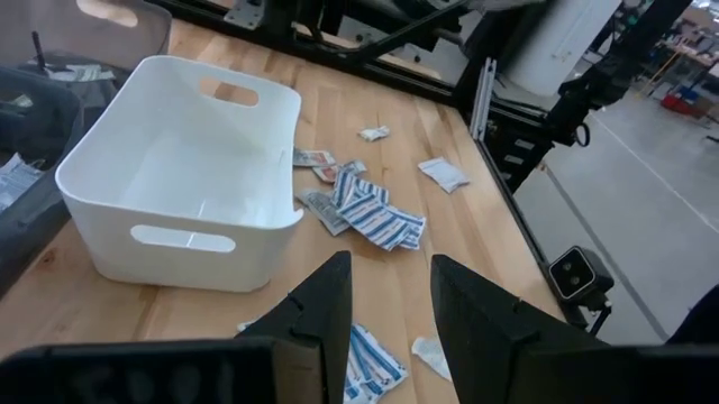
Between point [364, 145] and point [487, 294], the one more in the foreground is point [487, 294].
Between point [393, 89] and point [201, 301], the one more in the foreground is point [201, 301].
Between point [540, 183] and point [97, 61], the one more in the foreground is point [97, 61].
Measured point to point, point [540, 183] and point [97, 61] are 2479 millimeters apart.
